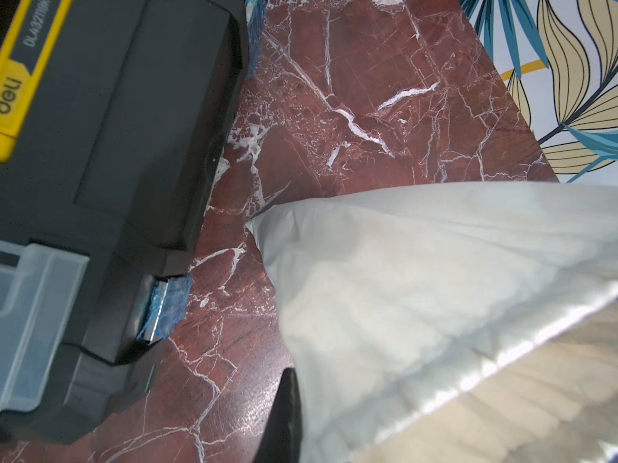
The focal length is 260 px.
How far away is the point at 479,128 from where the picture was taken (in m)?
0.47

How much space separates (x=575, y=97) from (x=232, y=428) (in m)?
0.74

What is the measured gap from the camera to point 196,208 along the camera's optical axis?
223mm

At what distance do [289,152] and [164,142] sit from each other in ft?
0.73

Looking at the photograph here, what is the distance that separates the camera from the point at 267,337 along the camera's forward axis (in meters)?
0.34

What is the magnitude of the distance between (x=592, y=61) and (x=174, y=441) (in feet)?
2.61

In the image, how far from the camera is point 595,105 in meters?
0.46

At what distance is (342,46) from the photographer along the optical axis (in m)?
0.40

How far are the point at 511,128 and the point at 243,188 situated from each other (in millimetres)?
491

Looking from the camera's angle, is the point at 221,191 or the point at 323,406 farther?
the point at 221,191

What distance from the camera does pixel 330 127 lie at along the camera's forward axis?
389 mm

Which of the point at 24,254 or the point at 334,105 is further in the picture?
the point at 334,105

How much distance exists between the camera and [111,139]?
0.15 m

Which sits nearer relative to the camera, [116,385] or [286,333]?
[286,333]

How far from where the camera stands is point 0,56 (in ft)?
0.46

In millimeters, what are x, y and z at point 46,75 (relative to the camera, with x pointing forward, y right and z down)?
(144, -153, -85)

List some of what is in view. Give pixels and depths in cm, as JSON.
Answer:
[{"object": "black plastic toolbox", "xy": [120, 120], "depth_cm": 15.3}]

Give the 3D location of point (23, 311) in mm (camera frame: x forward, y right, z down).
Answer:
(131, -152, 40)
